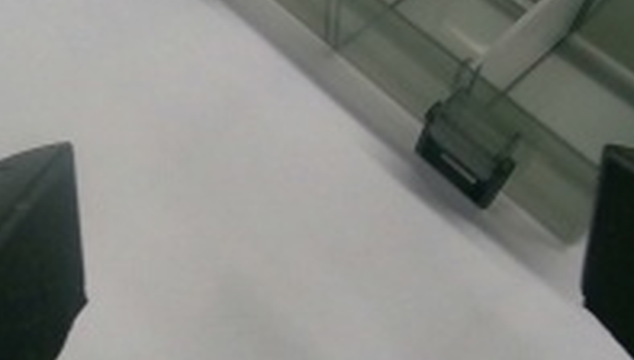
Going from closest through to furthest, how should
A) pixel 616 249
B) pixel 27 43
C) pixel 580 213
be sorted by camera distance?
pixel 616 249
pixel 580 213
pixel 27 43

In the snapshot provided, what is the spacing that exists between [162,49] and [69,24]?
36 millimetres

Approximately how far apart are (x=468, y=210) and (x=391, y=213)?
0.075 ft

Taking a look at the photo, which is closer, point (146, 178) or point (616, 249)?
point (616, 249)

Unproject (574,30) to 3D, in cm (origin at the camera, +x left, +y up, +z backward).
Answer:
(-8.5, 5.0, -23.6)

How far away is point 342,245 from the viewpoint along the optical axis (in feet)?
0.670

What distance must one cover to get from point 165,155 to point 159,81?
0.092ft

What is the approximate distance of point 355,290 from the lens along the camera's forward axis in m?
0.199

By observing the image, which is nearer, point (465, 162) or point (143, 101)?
point (465, 162)

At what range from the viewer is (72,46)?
23.2 cm

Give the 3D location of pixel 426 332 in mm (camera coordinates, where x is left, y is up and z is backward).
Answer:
(-29, -41, -194)

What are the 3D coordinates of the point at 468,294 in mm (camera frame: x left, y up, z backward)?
(-42, -32, -199)

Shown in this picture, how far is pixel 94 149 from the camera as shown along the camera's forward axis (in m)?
0.215

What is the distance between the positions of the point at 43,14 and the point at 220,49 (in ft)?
0.214

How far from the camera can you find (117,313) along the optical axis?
0.193 meters

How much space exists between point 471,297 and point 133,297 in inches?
3.72

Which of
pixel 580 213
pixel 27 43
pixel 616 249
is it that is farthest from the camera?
pixel 27 43

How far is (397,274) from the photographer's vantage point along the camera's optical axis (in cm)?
20.1

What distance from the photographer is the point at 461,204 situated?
0.693 ft

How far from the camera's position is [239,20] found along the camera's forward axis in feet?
0.784

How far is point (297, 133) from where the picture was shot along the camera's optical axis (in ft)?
0.723

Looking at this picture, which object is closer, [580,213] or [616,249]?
[616,249]
